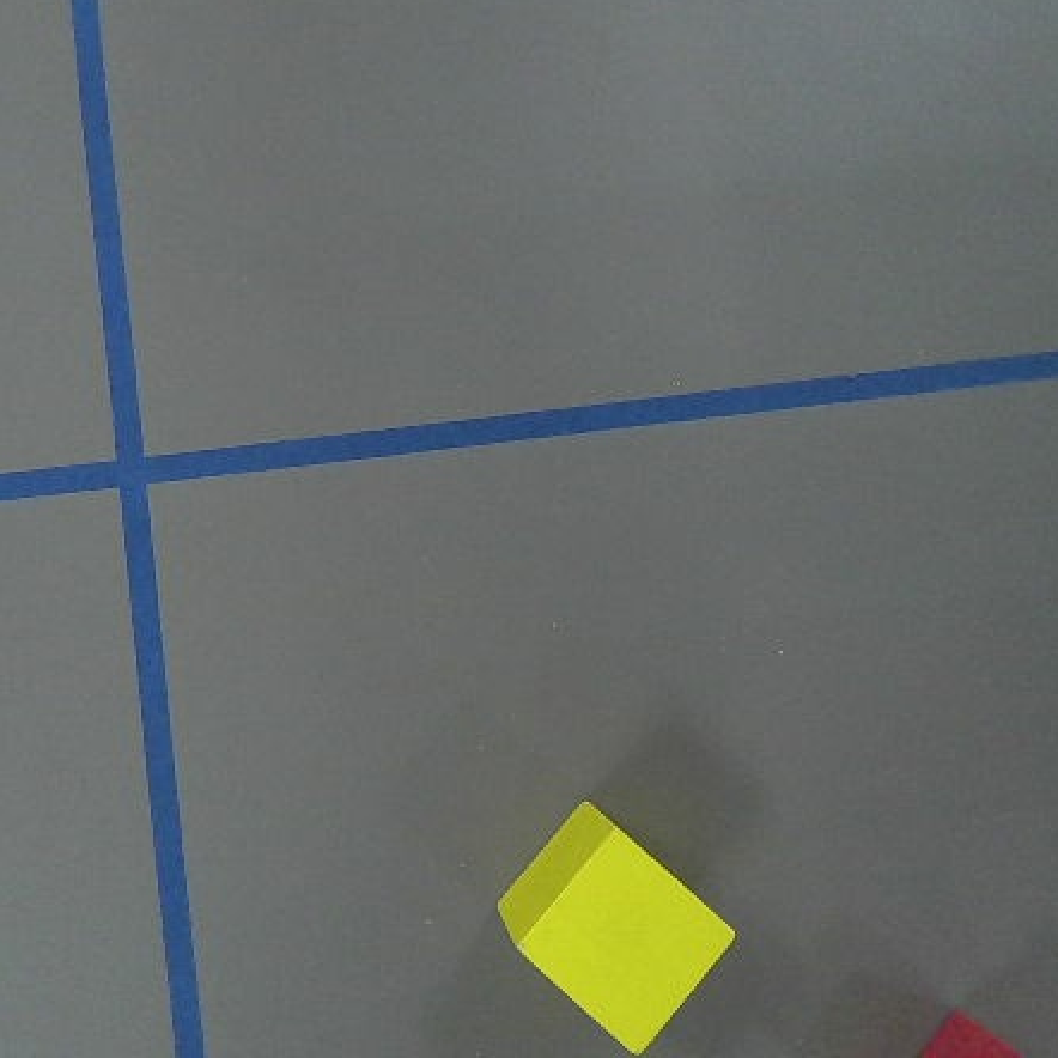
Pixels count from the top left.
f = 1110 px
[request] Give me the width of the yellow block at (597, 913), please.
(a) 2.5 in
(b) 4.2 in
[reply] (a)
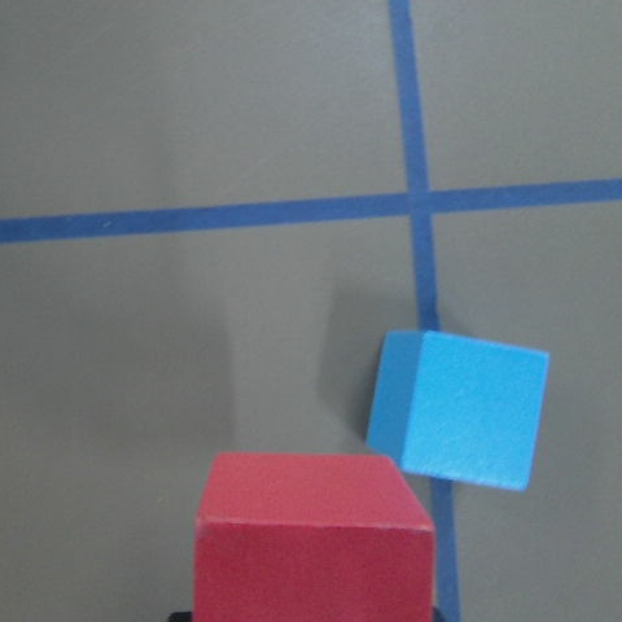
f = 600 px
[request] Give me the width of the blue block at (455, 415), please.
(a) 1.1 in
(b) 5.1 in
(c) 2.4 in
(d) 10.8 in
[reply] (c)
